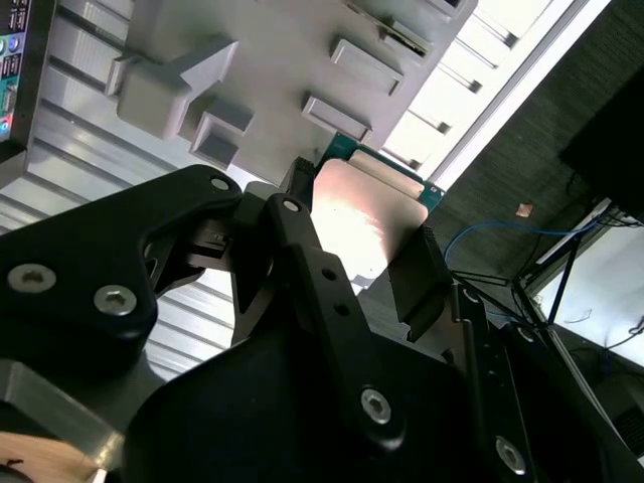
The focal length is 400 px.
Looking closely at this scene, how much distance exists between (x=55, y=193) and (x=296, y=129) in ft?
0.812

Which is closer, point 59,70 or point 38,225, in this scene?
point 38,225

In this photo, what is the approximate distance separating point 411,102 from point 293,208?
246 millimetres

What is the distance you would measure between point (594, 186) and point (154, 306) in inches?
49.81

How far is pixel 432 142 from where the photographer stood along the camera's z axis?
347mm

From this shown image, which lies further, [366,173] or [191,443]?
[366,173]

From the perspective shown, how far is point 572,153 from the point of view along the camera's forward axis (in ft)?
3.865

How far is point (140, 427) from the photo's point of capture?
54 millimetres

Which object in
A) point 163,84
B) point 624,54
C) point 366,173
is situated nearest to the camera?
point 366,173

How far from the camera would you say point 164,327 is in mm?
481

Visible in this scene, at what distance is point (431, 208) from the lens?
152mm

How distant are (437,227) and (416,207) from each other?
4.208ft

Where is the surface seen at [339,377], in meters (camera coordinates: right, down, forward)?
(0.003, 0.023, 0.065)

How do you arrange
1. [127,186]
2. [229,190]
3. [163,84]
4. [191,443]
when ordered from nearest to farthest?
1. [191,443]
2. [229,190]
3. [163,84]
4. [127,186]

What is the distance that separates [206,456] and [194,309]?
0.435m

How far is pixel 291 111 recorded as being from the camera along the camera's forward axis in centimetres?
32.8

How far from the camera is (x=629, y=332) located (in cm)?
143.6

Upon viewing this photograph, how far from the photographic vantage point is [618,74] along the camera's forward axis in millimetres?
1083

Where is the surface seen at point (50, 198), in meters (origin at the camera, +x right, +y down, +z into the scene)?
(-0.266, -0.040, 0.387)

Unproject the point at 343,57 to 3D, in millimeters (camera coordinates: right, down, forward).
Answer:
(17, -135, 295)

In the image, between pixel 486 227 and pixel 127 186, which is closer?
pixel 127 186

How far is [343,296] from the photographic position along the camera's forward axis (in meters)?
0.084

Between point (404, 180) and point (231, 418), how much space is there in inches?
4.38
